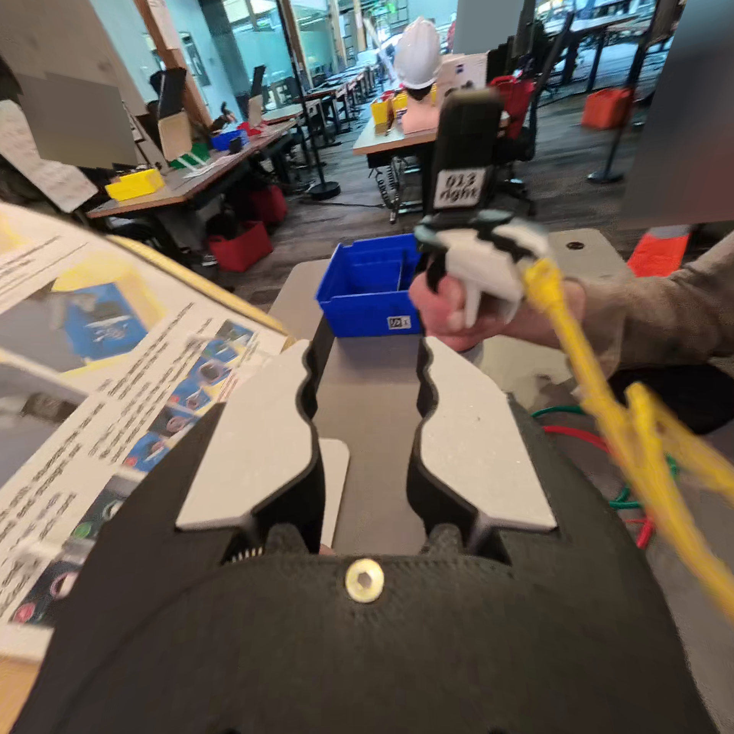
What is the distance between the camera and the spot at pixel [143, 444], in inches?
9.3 in
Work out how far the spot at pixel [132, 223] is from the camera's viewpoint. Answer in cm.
237.5 cm
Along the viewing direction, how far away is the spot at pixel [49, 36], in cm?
455.3 cm
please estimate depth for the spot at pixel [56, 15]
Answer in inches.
172.5 in
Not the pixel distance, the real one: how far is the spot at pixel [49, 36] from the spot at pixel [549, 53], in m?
7.091 m
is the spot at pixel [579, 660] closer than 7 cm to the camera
yes
